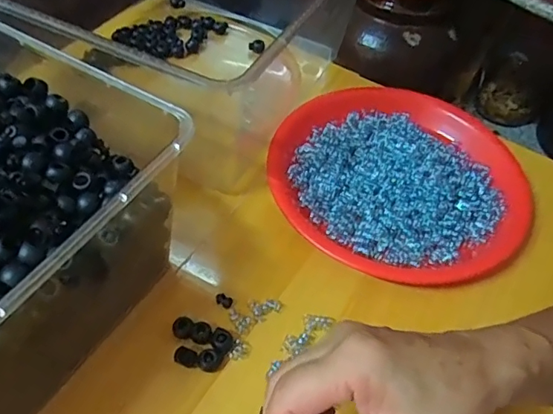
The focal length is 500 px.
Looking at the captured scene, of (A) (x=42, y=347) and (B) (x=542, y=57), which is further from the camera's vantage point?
(B) (x=542, y=57)

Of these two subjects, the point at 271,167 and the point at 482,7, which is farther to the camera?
the point at 482,7

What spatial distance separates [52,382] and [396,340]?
0.789 feet

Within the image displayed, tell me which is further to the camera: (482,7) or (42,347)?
(482,7)

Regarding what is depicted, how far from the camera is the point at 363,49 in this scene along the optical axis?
1.060m

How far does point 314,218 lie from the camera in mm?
429

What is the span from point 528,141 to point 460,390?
4.090ft

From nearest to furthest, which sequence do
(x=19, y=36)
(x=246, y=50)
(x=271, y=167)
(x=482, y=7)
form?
1. (x=19, y=36)
2. (x=271, y=167)
3. (x=246, y=50)
4. (x=482, y=7)

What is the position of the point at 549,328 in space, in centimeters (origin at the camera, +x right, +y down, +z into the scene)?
(15.7, 7.0, 28.9)

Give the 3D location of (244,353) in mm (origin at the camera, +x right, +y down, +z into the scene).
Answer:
(-23, 105, 362)

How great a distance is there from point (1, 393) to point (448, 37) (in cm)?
107.2

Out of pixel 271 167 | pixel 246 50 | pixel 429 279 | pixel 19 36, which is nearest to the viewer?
pixel 19 36

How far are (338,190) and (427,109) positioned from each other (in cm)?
15.2

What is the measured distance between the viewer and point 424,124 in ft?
1.699

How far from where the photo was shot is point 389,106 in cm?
52.8

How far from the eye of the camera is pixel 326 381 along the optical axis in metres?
0.224

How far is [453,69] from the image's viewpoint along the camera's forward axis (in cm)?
121.1

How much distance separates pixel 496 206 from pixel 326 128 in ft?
0.567

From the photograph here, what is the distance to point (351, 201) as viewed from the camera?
17.20 inches

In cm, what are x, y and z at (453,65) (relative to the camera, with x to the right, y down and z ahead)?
(42.0, -33.8, 119.7)

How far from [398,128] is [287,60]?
164mm

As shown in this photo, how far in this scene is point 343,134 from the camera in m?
0.488

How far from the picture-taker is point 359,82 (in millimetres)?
594
